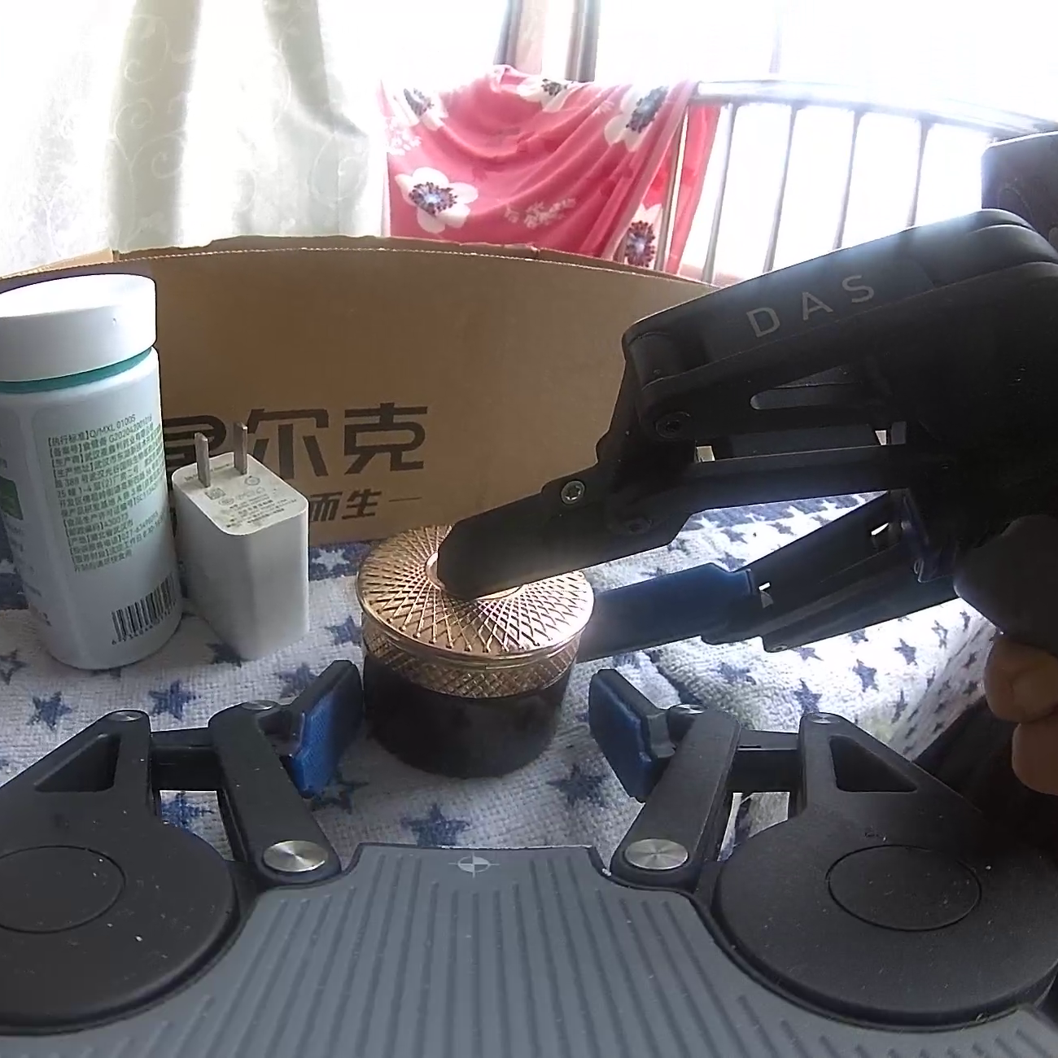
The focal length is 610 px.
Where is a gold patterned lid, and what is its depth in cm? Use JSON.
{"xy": [513, 640], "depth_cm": 12.5}
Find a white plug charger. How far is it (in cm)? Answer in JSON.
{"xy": [241, 523], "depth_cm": 15.1}
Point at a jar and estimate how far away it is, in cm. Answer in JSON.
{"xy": [65, 354], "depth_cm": 11.3}
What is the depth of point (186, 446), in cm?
18.1
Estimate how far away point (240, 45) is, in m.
0.743
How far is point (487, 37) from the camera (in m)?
1.487
